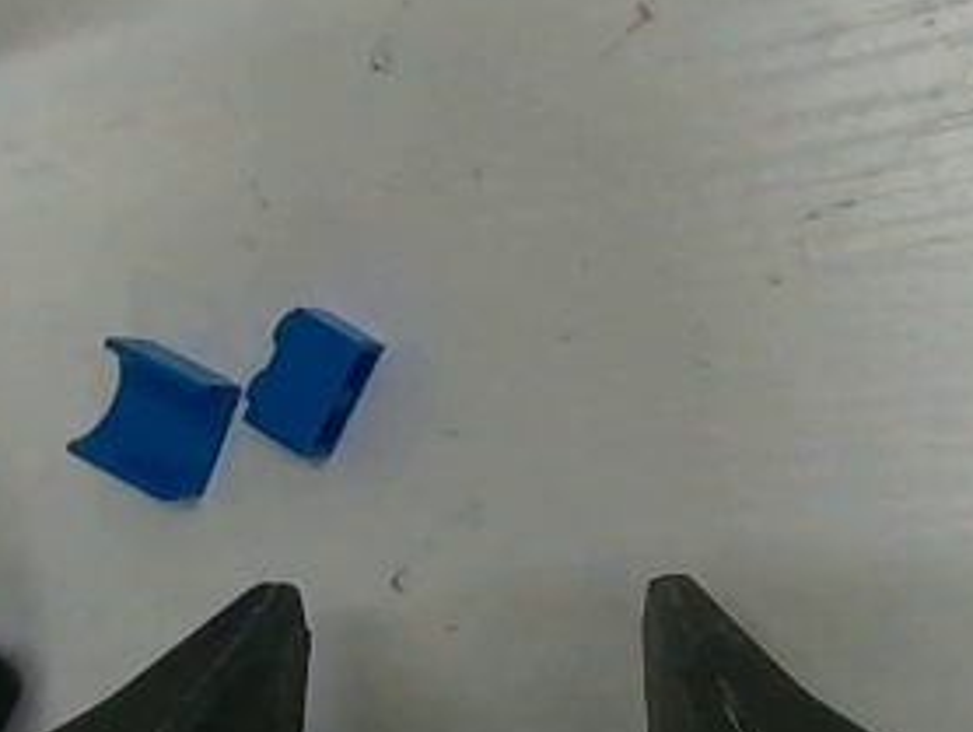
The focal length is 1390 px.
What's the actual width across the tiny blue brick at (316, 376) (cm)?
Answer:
1.1
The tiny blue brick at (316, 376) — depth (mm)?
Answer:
167
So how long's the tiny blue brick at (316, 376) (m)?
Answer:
0.016
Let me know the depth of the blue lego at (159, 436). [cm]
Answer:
17.6
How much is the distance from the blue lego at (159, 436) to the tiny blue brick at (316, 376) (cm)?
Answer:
2.5
